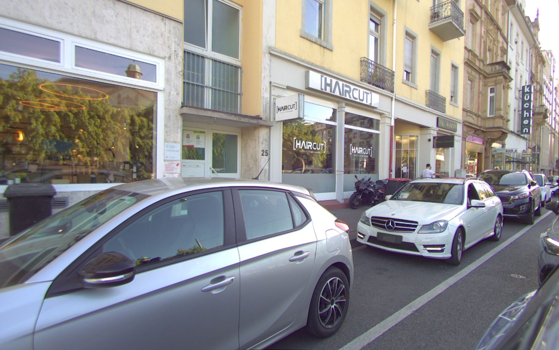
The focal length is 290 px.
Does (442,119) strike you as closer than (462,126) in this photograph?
Yes

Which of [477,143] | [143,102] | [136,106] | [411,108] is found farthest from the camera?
[477,143]

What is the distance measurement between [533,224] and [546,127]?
44663 millimetres

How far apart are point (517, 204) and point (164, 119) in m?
10.1

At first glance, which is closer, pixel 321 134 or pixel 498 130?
pixel 321 134

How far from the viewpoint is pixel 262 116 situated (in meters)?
7.44

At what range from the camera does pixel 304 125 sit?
16232mm

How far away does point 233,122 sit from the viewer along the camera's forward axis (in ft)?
24.9

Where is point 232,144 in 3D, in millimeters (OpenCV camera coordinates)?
(-1283, -782, 8655)

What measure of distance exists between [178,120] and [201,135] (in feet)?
2.29

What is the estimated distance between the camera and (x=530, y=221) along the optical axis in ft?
29.4

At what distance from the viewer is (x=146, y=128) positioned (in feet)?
23.5

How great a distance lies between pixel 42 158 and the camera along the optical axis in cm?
1028

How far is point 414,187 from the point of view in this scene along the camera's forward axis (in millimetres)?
7123

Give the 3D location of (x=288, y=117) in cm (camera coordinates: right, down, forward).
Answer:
(34, -137, 762)

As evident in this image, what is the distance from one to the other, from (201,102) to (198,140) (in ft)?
3.07

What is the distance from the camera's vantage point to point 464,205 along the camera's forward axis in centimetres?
530

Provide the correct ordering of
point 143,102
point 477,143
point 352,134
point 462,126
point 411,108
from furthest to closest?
point 477,143, point 462,126, point 352,134, point 411,108, point 143,102

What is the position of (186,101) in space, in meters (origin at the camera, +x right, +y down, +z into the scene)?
(-2.20, -1.67, 7.14)

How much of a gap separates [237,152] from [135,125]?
9.21 ft

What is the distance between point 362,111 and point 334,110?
1573 millimetres

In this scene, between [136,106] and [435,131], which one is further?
[435,131]

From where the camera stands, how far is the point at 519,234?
7.15m
